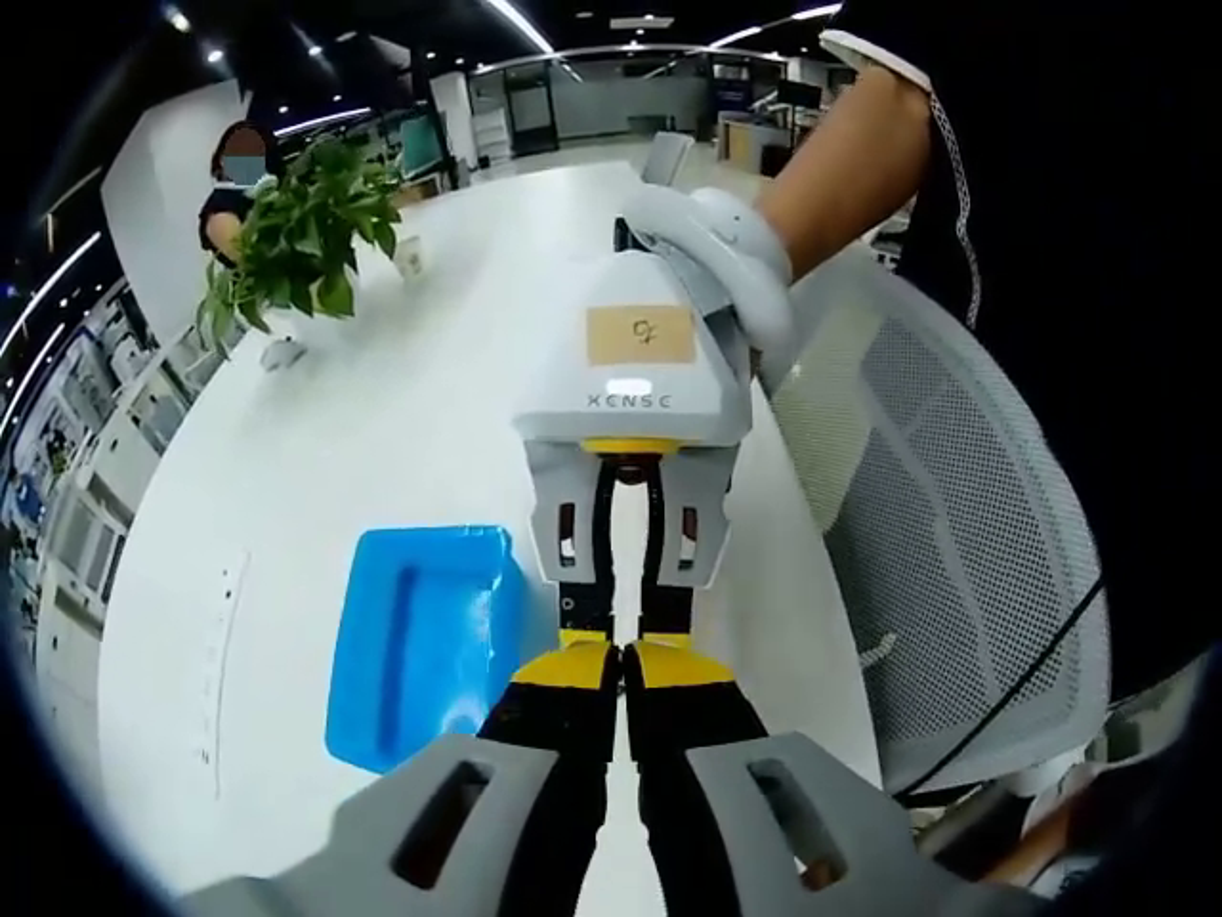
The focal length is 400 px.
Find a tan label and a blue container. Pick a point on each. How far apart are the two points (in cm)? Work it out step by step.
Tan label: at (621, 333), depth ≈ 8.8 cm
Blue container: at (430, 629), depth ≈ 25.3 cm
Difference across the image ≈ 20.5 cm
Depth difference = 25.3 - 8.8 = 16.5 cm
Total distance = √(difference across the image² + depth difference²) = √(20.5² + 16.5²) = 26.3 cm
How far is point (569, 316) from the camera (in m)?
0.09
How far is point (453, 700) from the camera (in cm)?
22.0
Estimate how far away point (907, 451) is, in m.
0.26
